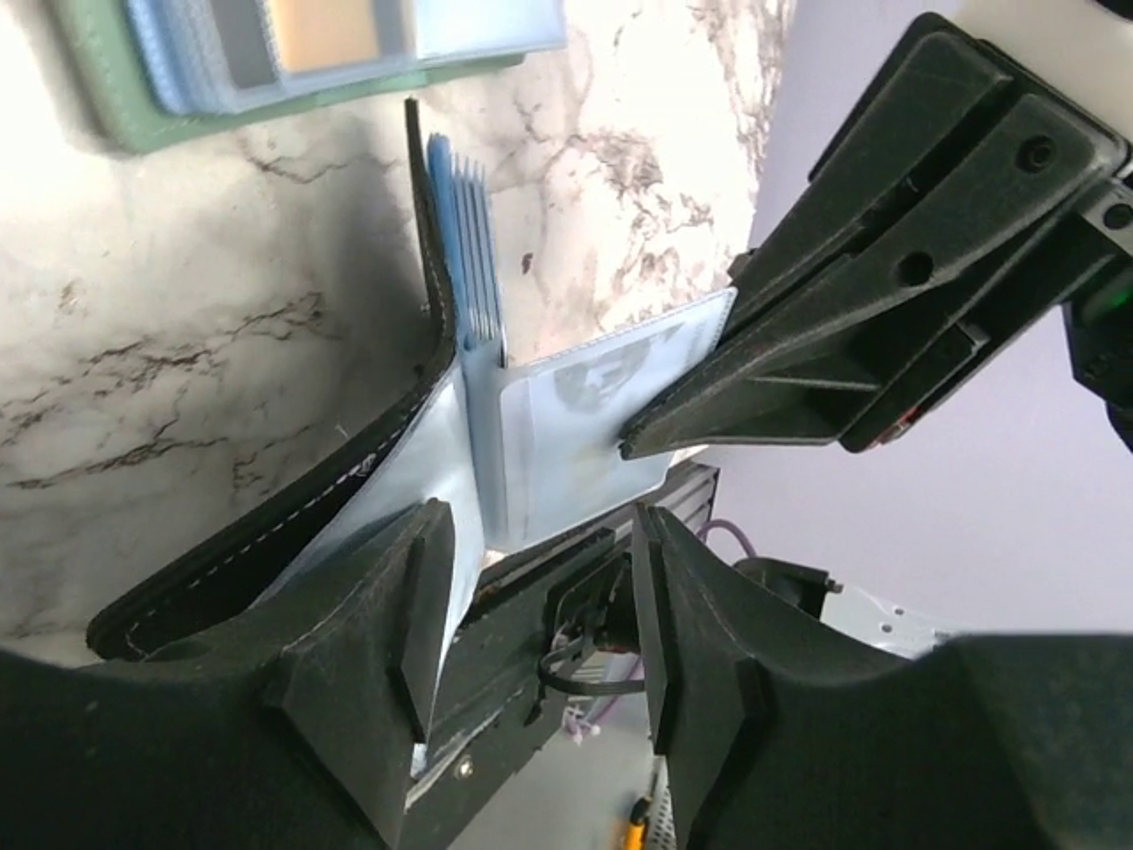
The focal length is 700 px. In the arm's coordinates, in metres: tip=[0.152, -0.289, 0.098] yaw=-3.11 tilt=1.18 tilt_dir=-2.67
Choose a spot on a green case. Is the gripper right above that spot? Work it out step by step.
Green case: pixel (103, 27)
Where the gripper would land: (459, 500)
Error right in the picture ≈ -0.019 m
Error up in the picture ≈ 0.094 m
Picture right, in the arm's axes = (cos(yaw), sin(yaw)) = (cos(-3.11), sin(-3.11)) = (-1.000, -0.032)
Picture up, in the arm's axes = (-sin(yaw), cos(yaw)) = (0.032, -1.000)
Move = error right · picture right + error up · picture up = -0.019 · (-1.000, -0.032) + 0.094 · (0.032, -1.000) = (0.022, -0.093) m
Target = tip + move = (0.152, -0.289) + (0.022, -0.093) = (0.174, -0.382) m
Length of the move = √(0.022² + (-0.093)²) = 0.096 m
Lined up (within 0.02 m)? 0.096 ≥ 0.02, so no
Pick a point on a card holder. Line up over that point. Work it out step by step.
Card holder: pixel (225, 574)
Where the gripper would land: (459, 500)
Error right in the picture ≈ -0.051 m
Error up in the picture ≈ 0.011 m, ignoring height (the point only appears below the landing spot because of the viewpoint)
Picture right, in the arm's axes = (cos(yaw), sin(yaw)) = (cos(-3.11), sin(-3.11)) = (-1.000, -0.032)
Picture up, in the arm's axes = (-sin(yaw), cos(yaw)) = (0.032, -1.000)
Move = error right · picture right + error up · picture up = -0.051 · (-1.000, -0.032) + 0.011 · (0.032, -1.000) = (0.051, -0.009) m
Target = tip + move = (0.152, -0.289) + (0.051, -0.009) = (0.203, -0.298) m
Length of the move = √(0.051² + (-0.009)²) = 0.052 m
Already lined up (within 0.02 m)? 0.052 ≥ 0.02, so no
